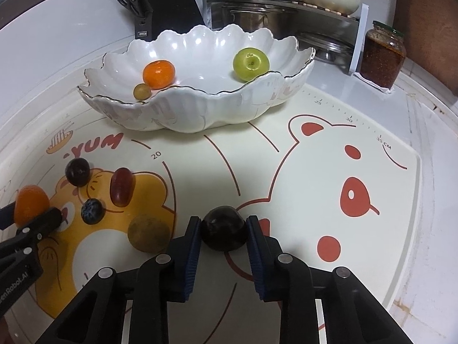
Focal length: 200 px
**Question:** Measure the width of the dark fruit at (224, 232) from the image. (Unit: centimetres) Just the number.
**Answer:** 2.7

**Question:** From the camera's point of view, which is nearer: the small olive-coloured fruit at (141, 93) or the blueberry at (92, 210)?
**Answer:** blueberry

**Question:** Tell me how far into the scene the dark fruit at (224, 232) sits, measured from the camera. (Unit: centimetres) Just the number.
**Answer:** 10.8

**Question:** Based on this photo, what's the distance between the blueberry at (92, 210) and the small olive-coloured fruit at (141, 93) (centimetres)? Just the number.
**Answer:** 15.9

